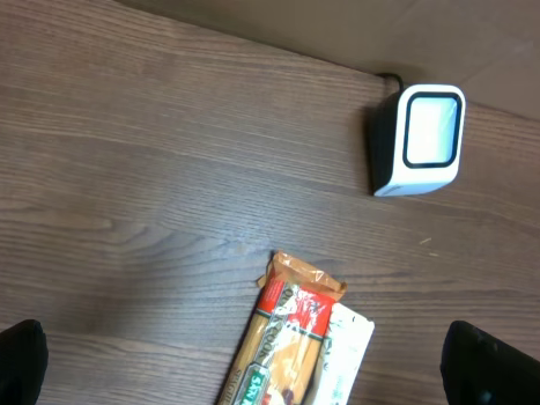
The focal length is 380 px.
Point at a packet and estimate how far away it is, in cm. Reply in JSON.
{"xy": [272, 370], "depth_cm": 40.1}
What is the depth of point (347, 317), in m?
0.432
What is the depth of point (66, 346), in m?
0.392
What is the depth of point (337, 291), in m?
0.432
